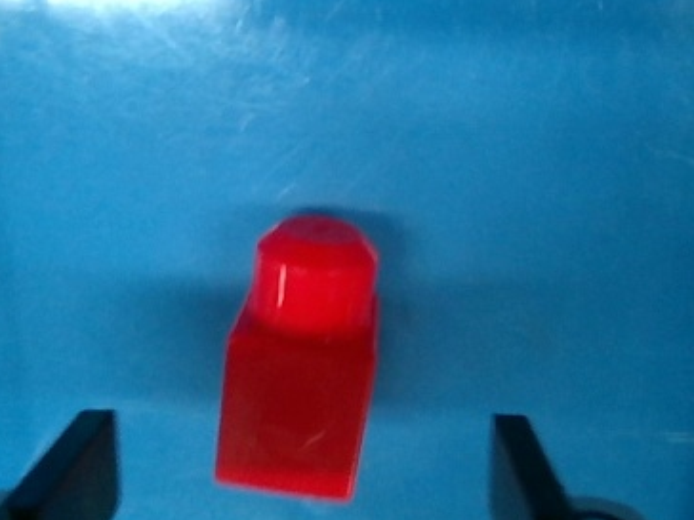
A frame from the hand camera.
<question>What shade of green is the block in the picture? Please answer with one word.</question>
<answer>Red</answer>
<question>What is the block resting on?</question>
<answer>It is resting on a smooth blue surface.</answer>
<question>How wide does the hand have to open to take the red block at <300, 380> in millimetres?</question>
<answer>31 millimeters</answer>
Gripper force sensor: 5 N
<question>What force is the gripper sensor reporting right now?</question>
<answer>5 N</answer>
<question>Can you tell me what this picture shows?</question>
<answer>A glossy red block with a rounded knob at one end sits on a scratched blue surface, with the dark tips of a gripper at the bottom corners.</answer>
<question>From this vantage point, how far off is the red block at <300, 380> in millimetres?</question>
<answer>153 millimeters</answer>
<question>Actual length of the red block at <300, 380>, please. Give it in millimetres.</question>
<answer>61 millimeters</answer>
